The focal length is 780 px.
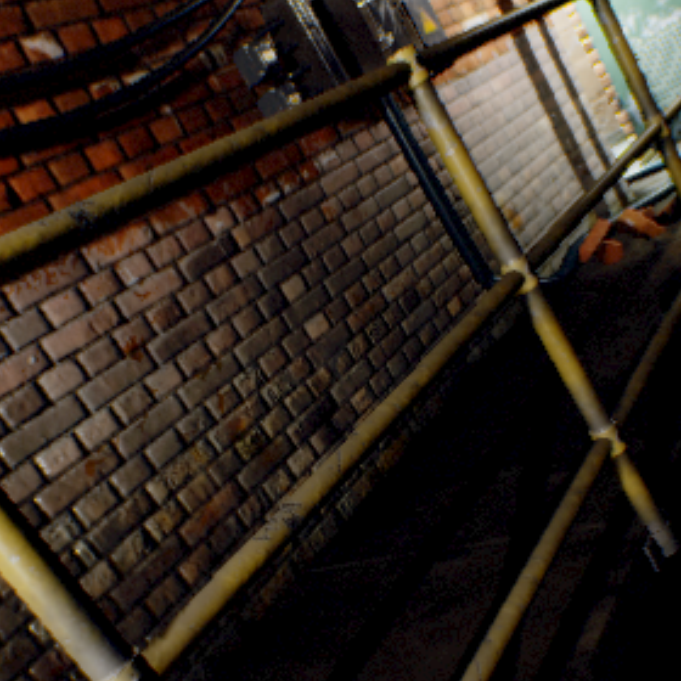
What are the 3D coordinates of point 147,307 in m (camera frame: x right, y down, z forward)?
(-0.66, -0.10, 2.76)

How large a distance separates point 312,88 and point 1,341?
1.83 meters

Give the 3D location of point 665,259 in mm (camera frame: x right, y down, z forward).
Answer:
(1622, -384, 3877)

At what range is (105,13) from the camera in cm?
297

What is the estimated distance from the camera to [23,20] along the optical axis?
272 centimetres

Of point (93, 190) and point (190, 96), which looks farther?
point (190, 96)

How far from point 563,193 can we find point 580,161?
32 centimetres

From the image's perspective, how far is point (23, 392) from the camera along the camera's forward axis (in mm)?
2371

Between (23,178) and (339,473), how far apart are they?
184cm

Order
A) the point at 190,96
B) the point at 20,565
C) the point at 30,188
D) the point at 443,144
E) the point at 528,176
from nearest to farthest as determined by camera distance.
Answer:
the point at 20,565 < the point at 443,144 < the point at 30,188 < the point at 190,96 < the point at 528,176

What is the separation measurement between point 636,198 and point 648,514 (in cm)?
423

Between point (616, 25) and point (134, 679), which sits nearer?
point (134, 679)

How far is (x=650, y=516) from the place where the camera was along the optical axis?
1.87m

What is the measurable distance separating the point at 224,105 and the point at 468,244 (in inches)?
57.1

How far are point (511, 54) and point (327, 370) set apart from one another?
302 centimetres

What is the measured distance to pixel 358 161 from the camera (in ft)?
12.6

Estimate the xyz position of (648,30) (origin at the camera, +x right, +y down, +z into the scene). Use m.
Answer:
(2.46, -2.41, 6.42)

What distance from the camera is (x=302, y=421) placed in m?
3.09

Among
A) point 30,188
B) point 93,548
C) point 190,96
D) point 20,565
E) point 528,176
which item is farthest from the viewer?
point 528,176

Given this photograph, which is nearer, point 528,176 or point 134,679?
point 134,679

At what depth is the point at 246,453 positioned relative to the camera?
2.86 meters

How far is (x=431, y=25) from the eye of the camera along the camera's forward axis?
169 inches

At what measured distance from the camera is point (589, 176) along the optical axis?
17.8 feet
